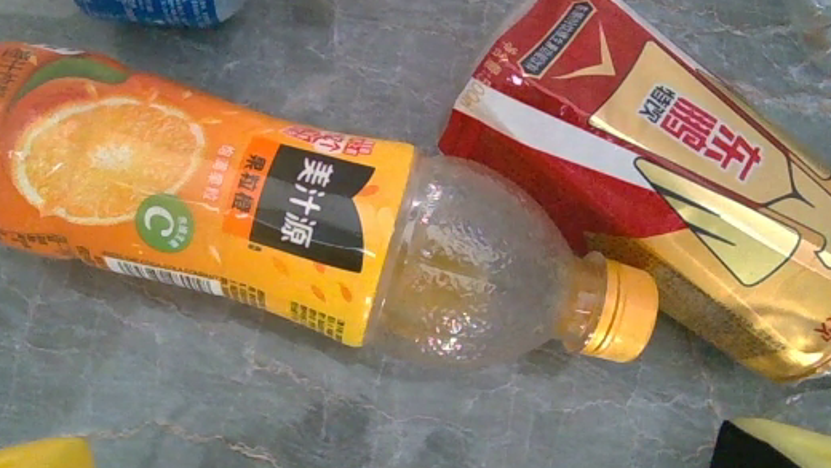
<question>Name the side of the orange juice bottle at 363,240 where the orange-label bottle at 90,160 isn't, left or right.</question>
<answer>right</answer>
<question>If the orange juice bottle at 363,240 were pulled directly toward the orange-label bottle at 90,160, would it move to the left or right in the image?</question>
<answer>left</answer>
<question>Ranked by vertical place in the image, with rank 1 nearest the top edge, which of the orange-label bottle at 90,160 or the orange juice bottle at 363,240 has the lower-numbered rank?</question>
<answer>the orange-label bottle</answer>
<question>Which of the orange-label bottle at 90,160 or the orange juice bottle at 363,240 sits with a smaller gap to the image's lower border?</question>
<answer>the orange juice bottle</answer>
